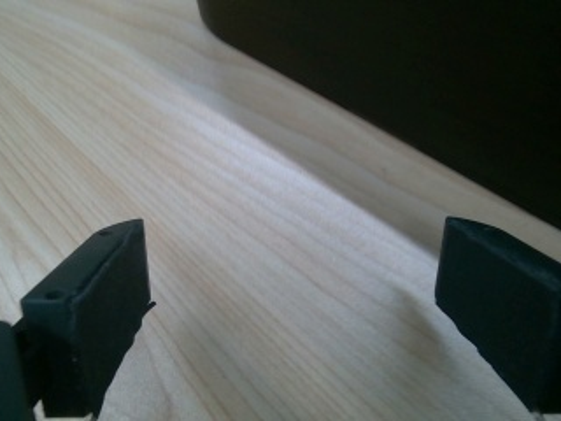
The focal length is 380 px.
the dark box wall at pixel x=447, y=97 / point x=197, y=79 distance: 10.1 centimeters
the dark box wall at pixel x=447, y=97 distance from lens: 11.8 centimeters
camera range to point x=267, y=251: 12.4 centimeters
